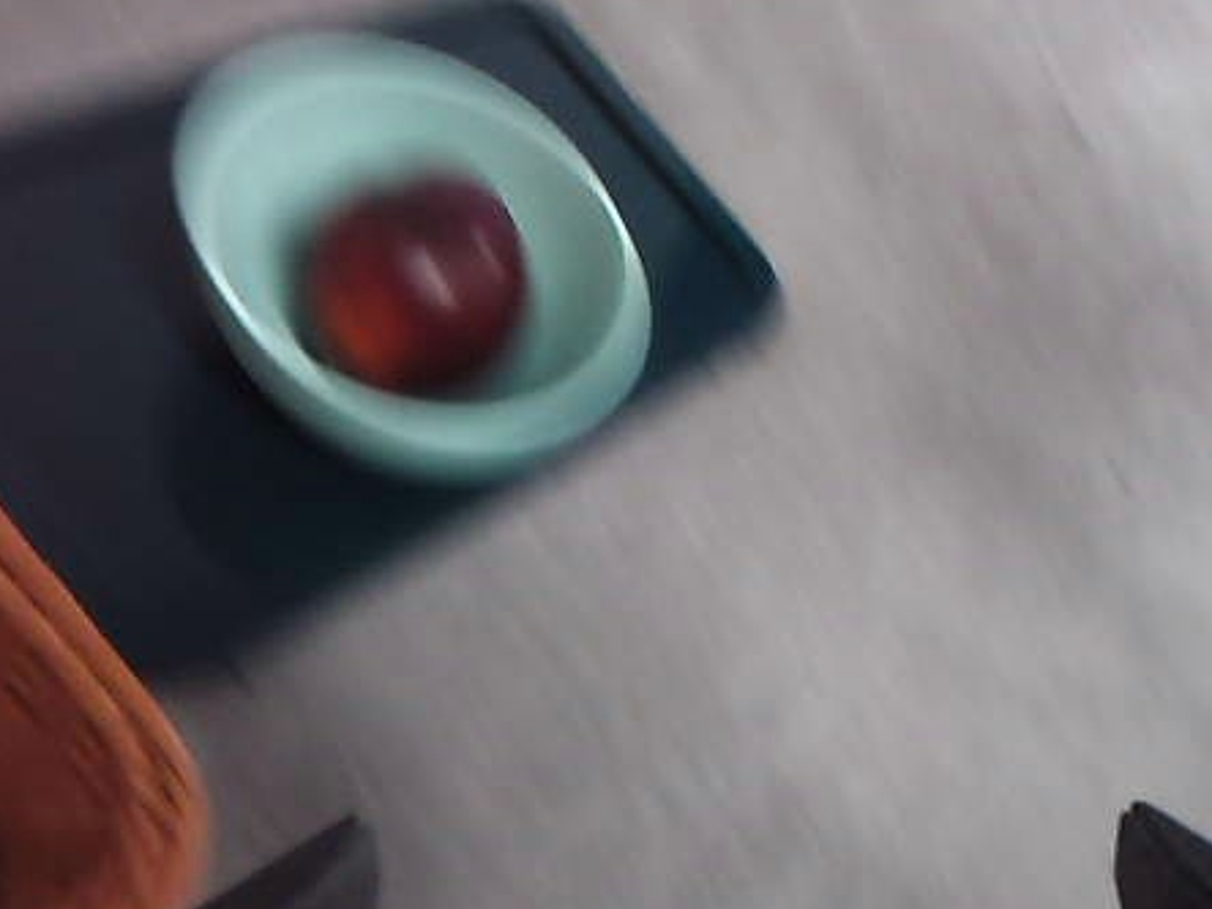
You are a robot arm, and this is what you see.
Prompt: Find the true width of the plum. Reply in plain English.
Response: Approximately 6.2 centimetres.

Prompt: Range to the bowl? Reply in plain English.
Response: It's 35.1 centimetres away.

Prompt: How far off is the plum from whoever took this picture? Reply in plain English.
Response: Close to 34.2 centimetres.

